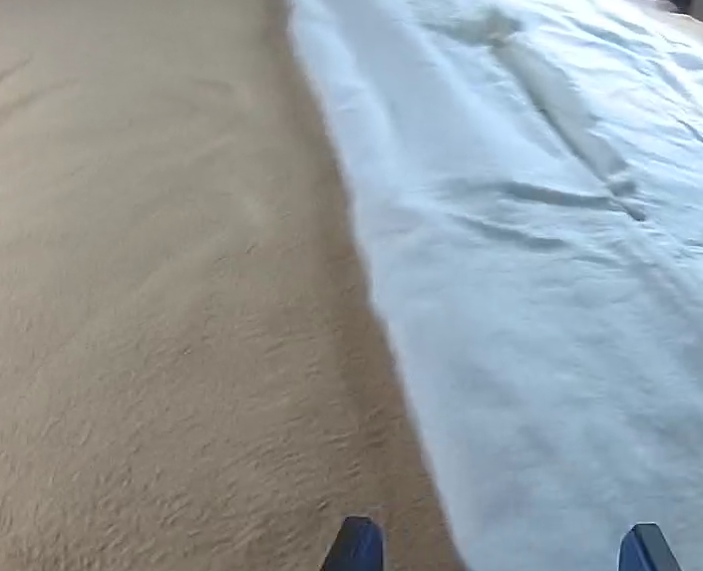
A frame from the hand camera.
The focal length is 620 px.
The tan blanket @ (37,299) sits 18 cm from the camera.
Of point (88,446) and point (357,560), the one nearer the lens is point (357,560).
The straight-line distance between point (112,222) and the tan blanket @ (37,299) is 4 cm.
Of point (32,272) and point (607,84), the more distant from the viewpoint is point (607,84).
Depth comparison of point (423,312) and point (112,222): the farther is point (112,222).
